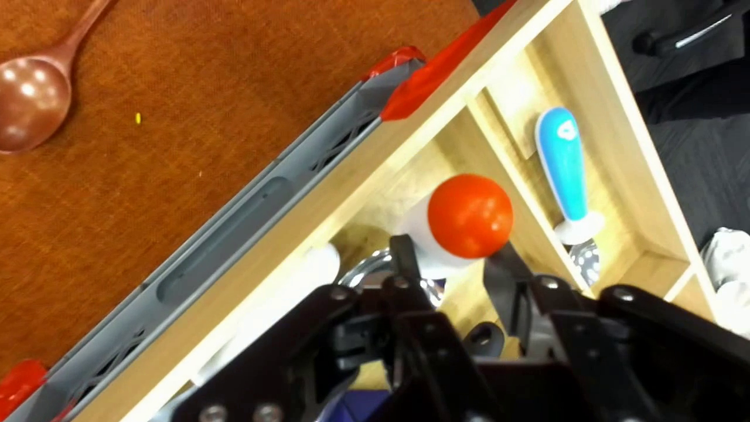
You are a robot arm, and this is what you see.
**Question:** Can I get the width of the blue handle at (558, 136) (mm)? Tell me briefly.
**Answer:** Somewhere near 22 mm.

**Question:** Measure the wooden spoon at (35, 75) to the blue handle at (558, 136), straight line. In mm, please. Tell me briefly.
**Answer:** Approximately 305 mm.

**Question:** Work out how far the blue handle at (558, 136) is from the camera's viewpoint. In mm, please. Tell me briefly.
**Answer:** Around 241 mm.

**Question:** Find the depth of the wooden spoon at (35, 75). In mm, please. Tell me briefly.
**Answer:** 253 mm from the camera.

